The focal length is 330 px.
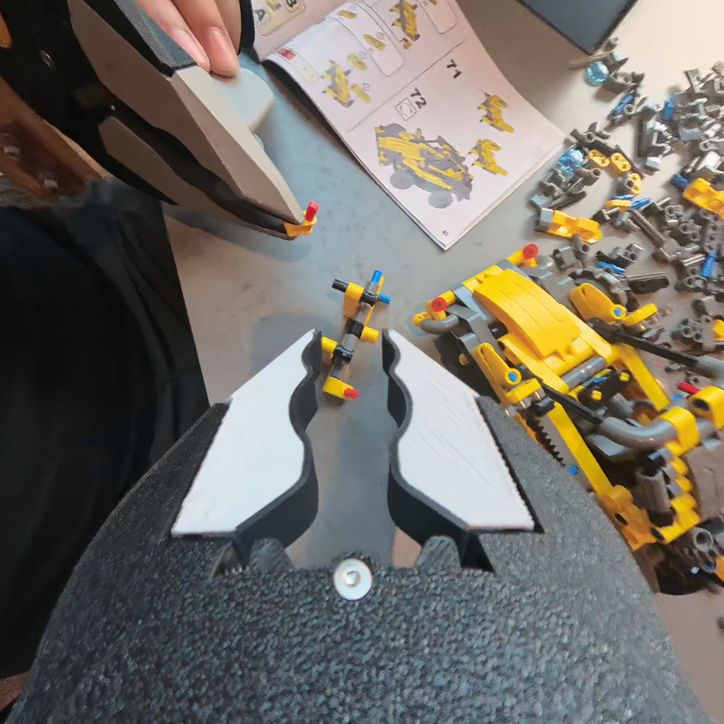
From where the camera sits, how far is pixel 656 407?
14.5 centimetres

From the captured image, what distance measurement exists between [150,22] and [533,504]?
0.192m

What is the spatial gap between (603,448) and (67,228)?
1.365ft

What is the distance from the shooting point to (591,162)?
237 millimetres

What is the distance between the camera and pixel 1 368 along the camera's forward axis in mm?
175

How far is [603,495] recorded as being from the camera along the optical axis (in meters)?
0.146

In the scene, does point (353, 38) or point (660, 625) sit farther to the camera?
point (353, 38)

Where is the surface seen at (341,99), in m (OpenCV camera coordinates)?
(-0.014, -0.171, 0.220)

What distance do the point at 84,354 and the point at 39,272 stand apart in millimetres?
61

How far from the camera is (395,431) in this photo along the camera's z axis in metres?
0.199

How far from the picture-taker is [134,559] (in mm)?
56

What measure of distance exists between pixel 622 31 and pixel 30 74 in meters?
0.386

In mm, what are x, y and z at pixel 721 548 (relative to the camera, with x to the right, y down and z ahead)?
(141, 74, 132)

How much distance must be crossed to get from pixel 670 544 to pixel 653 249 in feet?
0.641

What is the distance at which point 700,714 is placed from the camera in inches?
1.69

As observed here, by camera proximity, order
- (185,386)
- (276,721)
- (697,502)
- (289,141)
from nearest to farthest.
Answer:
(276,721)
(697,502)
(289,141)
(185,386)

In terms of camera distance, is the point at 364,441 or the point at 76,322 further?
the point at 76,322

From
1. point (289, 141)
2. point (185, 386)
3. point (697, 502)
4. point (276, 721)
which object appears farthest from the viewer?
point (185, 386)

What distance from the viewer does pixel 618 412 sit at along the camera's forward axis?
148 millimetres

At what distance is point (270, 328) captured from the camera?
20.1 cm

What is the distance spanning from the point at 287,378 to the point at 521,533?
0.073m

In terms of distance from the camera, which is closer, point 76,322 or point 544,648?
point 544,648

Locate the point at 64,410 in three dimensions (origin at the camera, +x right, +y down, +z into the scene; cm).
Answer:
(-18.3, 3.0, 19.8)
